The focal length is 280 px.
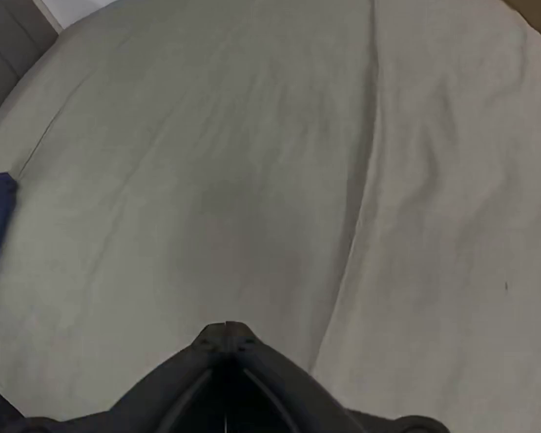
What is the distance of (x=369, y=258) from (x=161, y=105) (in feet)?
0.94

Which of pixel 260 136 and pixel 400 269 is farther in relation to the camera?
pixel 260 136

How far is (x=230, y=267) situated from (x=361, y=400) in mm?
131

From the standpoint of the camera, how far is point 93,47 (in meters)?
0.49

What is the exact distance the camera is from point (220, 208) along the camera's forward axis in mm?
224

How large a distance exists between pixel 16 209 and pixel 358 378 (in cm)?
45.5

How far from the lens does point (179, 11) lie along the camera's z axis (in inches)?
17.98

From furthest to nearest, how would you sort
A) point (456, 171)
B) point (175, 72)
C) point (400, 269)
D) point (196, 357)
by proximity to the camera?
point (175, 72) > point (456, 171) > point (400, 269) > point (196, 357)

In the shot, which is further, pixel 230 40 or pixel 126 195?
pixel 230 40

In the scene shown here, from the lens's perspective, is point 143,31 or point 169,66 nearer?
point 169,66

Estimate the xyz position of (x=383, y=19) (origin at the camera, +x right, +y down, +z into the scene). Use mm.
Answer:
(175, -277, 318)

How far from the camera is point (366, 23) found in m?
0.32

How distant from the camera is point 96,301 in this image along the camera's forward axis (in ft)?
0.66

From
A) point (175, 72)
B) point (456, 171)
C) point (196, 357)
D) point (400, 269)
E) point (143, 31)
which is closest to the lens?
point (196, 357)

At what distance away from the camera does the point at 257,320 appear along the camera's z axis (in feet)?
0.59

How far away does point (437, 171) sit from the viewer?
0.21 metres

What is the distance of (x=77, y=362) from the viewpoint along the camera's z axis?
0.586 ft

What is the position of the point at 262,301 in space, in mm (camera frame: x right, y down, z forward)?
(-5, 58, 186)

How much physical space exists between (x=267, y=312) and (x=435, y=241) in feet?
0.43

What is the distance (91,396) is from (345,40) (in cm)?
46.6

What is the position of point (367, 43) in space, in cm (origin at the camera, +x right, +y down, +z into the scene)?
(13.0, -21.2, 29.4)

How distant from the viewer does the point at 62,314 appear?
201 millimetres

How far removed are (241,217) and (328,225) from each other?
0.223 ft
